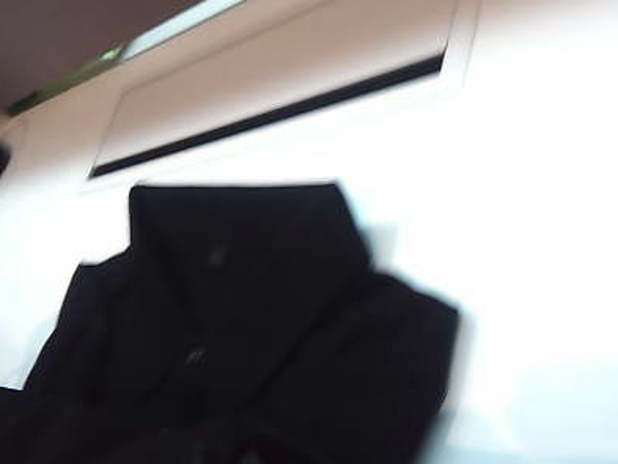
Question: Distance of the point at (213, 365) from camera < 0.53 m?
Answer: Yes.

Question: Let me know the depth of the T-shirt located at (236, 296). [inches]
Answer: 14.9 in, roughly.

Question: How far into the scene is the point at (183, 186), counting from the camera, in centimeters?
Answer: 47.4 cm from the camera.

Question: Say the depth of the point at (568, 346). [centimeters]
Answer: It's about 25.4 cm away.

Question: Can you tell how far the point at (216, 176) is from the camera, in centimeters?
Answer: 47.0 cm from the camera.

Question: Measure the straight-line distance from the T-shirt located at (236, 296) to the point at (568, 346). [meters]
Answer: About 0.179 m, straight-line.

